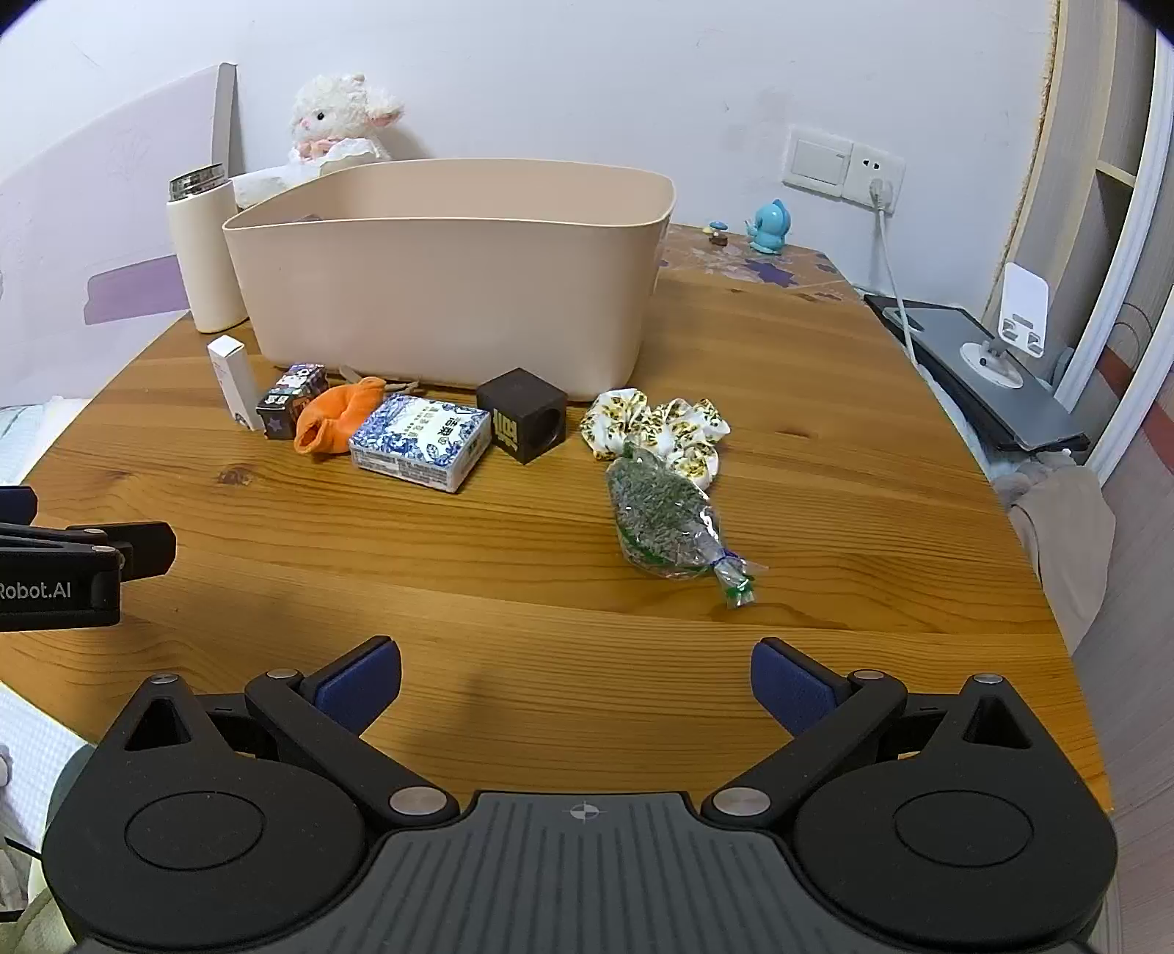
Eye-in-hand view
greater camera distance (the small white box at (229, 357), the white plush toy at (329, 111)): the white plush toy
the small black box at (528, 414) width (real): 45 mm
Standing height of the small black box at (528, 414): 33 mm
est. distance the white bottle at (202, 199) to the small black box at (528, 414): 366 mm
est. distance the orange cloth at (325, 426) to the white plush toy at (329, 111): 512 mm
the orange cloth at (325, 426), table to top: 28 mm
